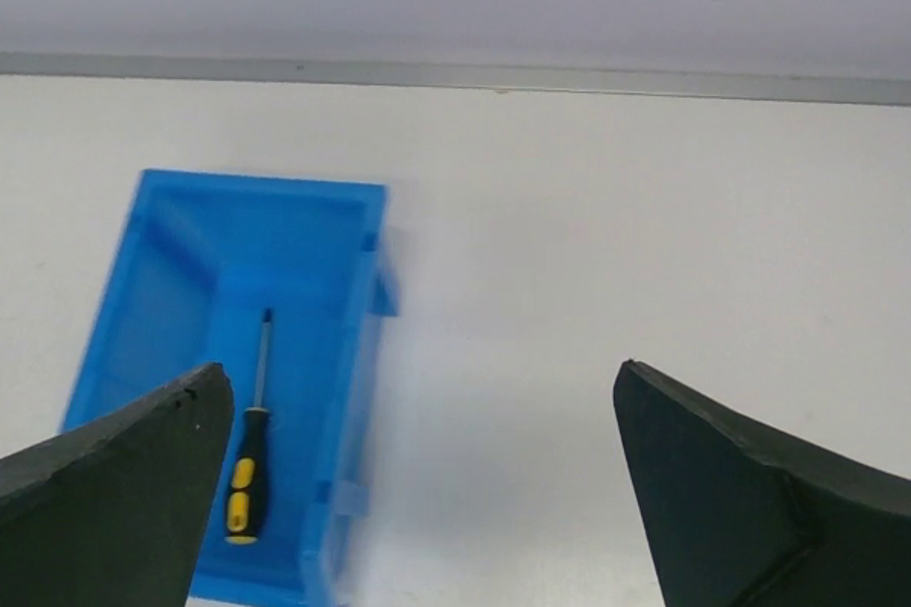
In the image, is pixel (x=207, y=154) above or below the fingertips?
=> In the image, pixel (x=207, y=154) is above the fingertips.
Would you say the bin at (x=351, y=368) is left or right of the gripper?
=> Easy: left.
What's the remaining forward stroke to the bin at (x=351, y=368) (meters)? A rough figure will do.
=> Around 0.10 meters to go.
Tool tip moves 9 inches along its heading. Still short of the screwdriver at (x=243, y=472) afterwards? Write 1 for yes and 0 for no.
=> 0
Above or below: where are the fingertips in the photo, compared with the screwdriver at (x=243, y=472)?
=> The fingertips appear above the screwdriver at (x=243, y=472) in the photo.
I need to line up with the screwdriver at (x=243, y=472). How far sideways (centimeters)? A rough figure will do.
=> It comes to 12 centimeters to the left.
